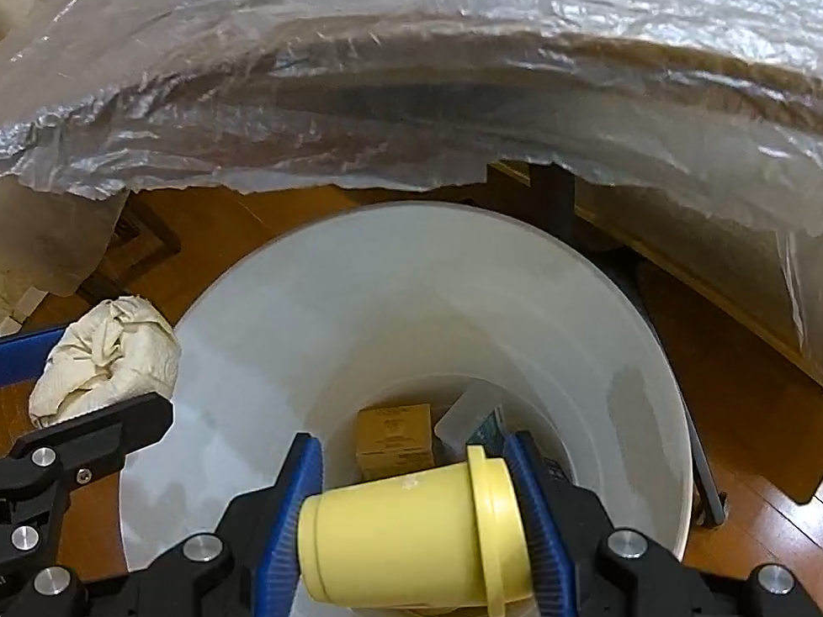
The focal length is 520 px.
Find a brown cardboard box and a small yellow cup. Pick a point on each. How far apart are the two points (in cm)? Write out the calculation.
Brown cardboard box: at (390, 440), depth ≈ 38.3 cm
Small yellow cup: at (438, 539), depth ≈ 9.1 cm
Offset across the image ≈ 5.1 cm
Depth offset = 38.3 - 9.1 = 29.2 cm
Total distance = √(offset across the image² + depth offset²) = √(5.1² + 29.2²) = 29.6 cm
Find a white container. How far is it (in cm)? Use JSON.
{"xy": [381, 303], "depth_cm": 32.7}
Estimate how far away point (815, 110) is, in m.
0.064
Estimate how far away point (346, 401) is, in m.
0.375
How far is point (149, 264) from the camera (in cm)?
134.7
